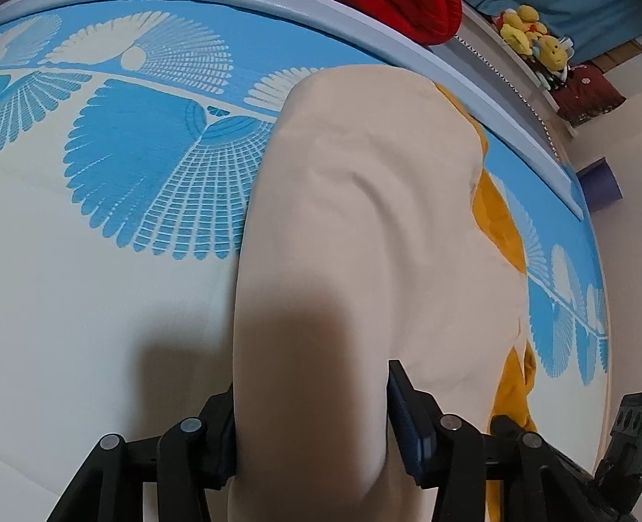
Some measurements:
Give the depth of point (327, 101) relative to the camera. Give it in inches. Answer: Around 6.1 in.
What's the camera depth reading for point (308, 114), in inches? Answer: Around 5.8 in.
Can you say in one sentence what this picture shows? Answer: A black gripper reaches toward a folded beige and mustard-yellow cloth lying on a white surface with blue fan-shaped patterns.
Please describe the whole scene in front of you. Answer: A folded beige cloth with mustard-yellow parts lies on a white surface with a blue border decorated with fan-shaped patterns, and black gripper fingers are on either side of its near end. Beyond the surface's raised pale edge, there is a red cushion-like item at the top and some yellow plush toys in the upper right. A purple container sits by the wall on the right.
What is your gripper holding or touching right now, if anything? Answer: The black gripper fingers are at either side of a folded beige cloth, which appears to be between them.
How much larger is the depth of the beige garment at (370, 236) than that of point (318, 512), in inches? Answer: Around 2.5 in.
